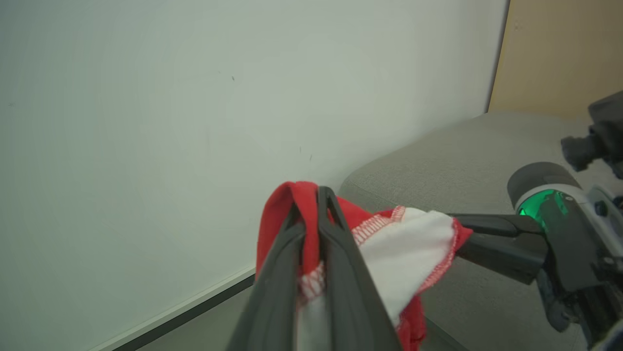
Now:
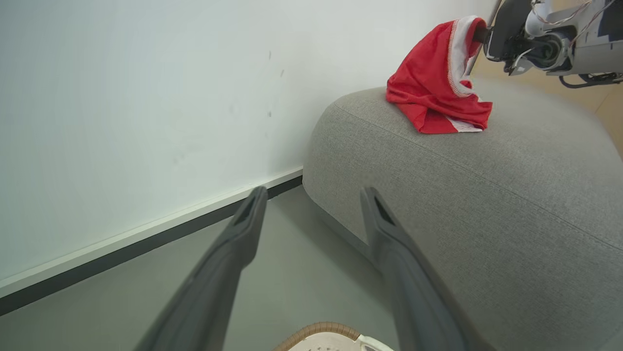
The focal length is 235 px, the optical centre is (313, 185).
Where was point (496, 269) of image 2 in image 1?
[467, 303]
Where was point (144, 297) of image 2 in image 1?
[224, 331]
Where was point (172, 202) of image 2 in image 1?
[239, 261]
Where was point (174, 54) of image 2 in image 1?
[239, 171]
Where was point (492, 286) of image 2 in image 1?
[469, 317]
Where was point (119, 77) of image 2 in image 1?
[210, 191]
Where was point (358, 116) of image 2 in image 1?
[360, 192]
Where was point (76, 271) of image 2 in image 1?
[181, 313]
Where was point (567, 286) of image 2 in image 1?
[517, 314]
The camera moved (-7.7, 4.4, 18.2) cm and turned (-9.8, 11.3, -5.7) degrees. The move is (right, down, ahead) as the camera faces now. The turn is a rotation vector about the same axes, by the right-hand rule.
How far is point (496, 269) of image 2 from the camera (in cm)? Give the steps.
Match in image 1: (467, 303)
Lens distortion: small
With the camera's turn undone = (467, 303) rotated by (9.8, -11.3, 5.7) degrees = (392, 258)
Parallax in x = 392 - 496 = -104 px
Pixels from centre = 392 - 313 = 79 px
Depth = (focal length * move right - pixels from centre * move ahead) / parallax = (235 * (-7.7) - 79 * 18.2) / (-104) = (-1809.5 - 1437.8) / (-104) = -3247.3 / (-104) = 31.2 cm
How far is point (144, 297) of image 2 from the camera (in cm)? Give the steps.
Match in image 1: (224, 331)
Lens distortion: too large to triangulate
Depth by eye ~ 41.5 cm
